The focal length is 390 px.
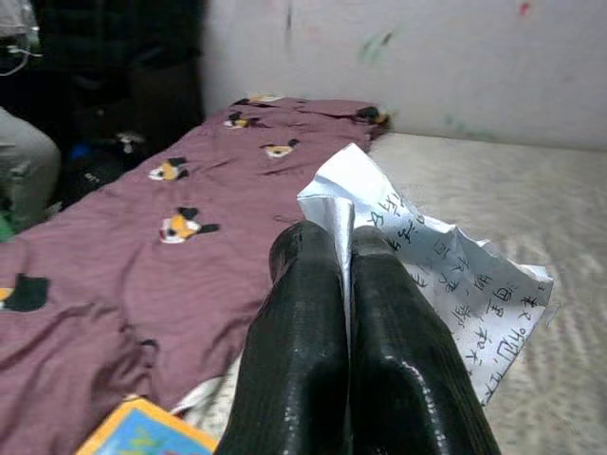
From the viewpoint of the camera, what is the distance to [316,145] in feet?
3.88

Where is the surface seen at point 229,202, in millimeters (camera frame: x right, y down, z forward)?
(-174, -51, 928)

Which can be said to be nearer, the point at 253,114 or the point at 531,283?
the point at 531,283

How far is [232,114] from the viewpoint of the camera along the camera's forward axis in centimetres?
142.5

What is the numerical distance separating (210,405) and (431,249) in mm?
483

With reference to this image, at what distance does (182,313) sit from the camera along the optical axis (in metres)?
0.61

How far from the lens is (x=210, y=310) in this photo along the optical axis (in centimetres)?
61.0

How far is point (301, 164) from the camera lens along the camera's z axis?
108.0cm

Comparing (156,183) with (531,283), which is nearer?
(531,283)

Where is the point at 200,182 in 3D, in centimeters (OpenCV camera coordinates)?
(-26.8, -10.9, 102.7)

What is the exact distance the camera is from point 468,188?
995 millimetres

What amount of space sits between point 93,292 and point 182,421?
0.31m

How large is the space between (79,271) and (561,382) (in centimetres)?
79.6

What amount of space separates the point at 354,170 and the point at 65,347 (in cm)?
53.6

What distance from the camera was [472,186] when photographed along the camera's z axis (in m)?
1.00

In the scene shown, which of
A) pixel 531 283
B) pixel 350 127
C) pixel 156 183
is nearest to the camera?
pixel 531 283

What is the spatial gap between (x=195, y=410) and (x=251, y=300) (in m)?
0.18

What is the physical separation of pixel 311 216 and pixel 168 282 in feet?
2.12

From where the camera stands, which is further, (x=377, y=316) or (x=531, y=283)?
(x=531, y=283)

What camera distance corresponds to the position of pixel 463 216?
877mm

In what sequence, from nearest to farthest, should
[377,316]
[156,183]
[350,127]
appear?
[377,316] → [156,183] → [350,127]

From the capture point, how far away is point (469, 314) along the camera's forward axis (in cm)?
10.8

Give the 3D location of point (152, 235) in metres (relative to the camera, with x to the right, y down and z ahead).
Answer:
(-0.315, 0.025, 0.815)
